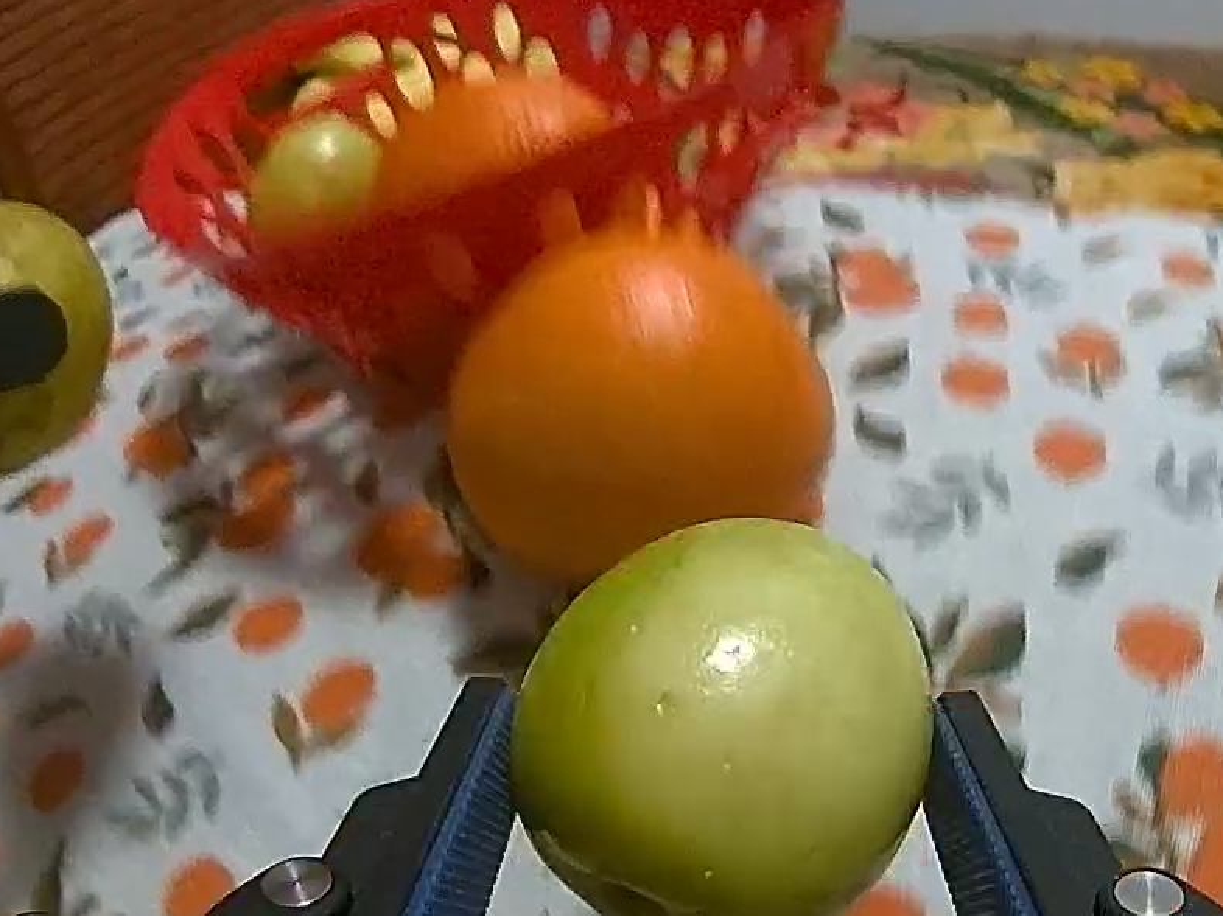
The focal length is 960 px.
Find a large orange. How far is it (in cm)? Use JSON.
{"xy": [637, 395], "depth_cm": 18.5}
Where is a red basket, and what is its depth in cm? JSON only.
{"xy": [732, 86], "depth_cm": 21.5}
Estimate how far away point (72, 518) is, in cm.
29.0
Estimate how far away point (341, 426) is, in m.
0.306
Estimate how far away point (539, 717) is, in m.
0.108
